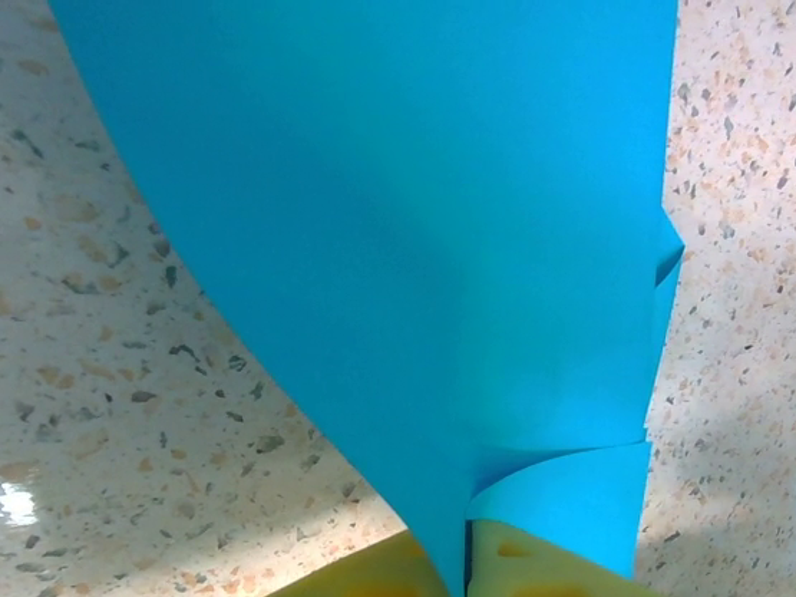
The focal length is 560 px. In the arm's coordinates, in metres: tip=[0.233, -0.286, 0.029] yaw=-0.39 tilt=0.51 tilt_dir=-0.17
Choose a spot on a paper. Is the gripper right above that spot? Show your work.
Paper: pixel (430, 215)
Where the gripper would land: (420, 489)
Gap right in the image ≈ 0.003 m
Gap up in the image ≈ 0.052 m
Image right, in the arm's axes = (cos(yaw), sin(yaw)) = (cos(-0.39), sin(-0.39)) = (0.925, -0.380)
Image up, in the arm's axes = (-sin(yaw), cos(yaw)) = (0.380, 0.925)
Move = gap right × image right + gap up × image up = 0.003 × (0.925, -0.380) + 0.052 × (0.380, 0.925) = (0.023, 0.047) m
Target = tip + move = (0.233, -0.286) + (0.023, 0.047) = (0.256, -0.239) m
Distance to move = √(0.023² + 0.047²) = 0.052 m
Lined up (within 0.02 m)? 0.052 ≥ 0.02, so no
